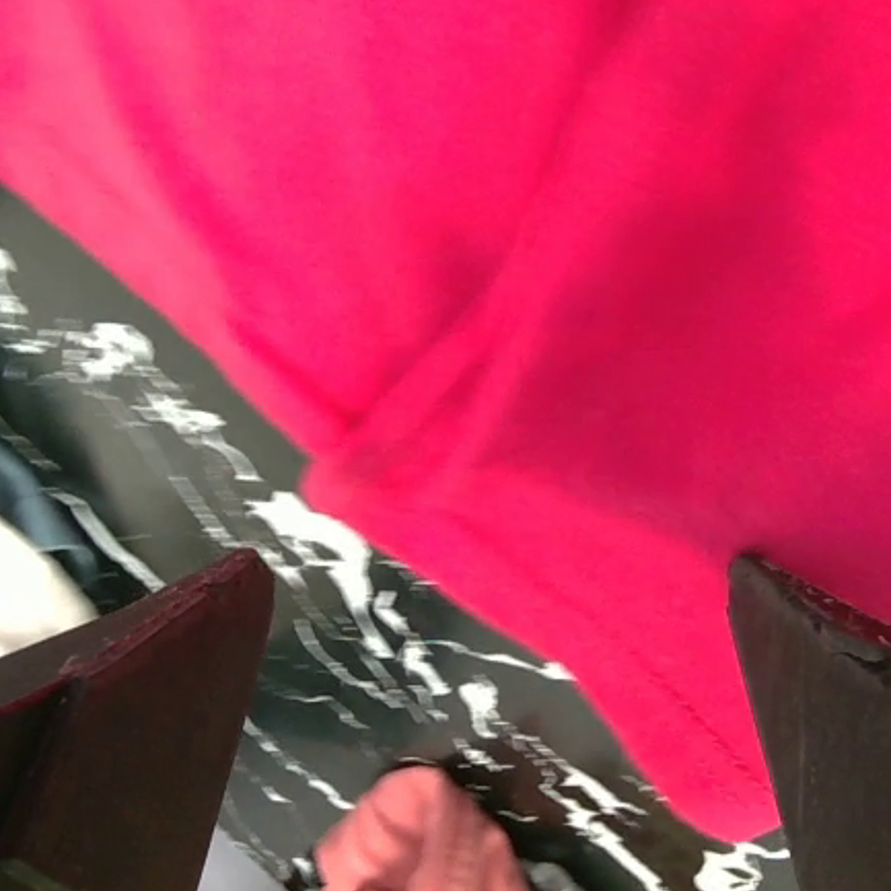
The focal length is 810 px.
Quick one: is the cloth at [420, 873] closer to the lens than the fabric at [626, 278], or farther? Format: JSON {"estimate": "farther"}
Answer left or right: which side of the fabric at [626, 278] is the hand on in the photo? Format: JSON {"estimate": "left"}
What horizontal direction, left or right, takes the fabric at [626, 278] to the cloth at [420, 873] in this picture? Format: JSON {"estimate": "left"}
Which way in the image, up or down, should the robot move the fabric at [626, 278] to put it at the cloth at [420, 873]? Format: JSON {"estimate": "down"}
